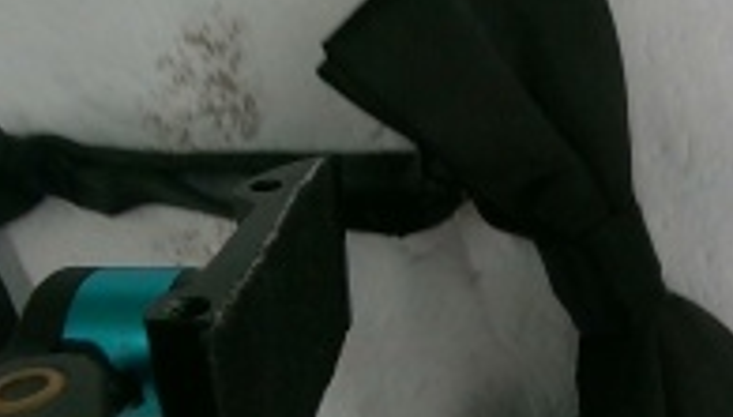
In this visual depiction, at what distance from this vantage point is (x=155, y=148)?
0.133 m

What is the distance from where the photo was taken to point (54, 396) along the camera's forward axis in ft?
0.219

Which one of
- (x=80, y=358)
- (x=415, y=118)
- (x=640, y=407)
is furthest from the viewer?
(x=640, y=407)

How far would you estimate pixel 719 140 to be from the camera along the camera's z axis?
0.128m

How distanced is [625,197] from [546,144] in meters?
0.028

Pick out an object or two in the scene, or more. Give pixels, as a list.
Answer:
- black bow tie (577, 238)

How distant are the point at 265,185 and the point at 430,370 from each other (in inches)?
2.09

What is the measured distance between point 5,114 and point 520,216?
0.079m

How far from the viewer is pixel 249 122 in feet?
0.432

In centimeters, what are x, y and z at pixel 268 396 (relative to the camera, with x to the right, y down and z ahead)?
(-0.9, 1.7, 7.9)

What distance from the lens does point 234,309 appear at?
2.85 inches

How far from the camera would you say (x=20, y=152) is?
0.131 metres

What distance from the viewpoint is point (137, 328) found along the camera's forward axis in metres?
0.078

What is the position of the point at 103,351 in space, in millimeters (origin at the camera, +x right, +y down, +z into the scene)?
(-23, 12, 78)

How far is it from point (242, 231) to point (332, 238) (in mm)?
17

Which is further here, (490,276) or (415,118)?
(490,276)

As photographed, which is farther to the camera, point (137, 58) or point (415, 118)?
point (137, 58)

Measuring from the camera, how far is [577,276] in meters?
0.122
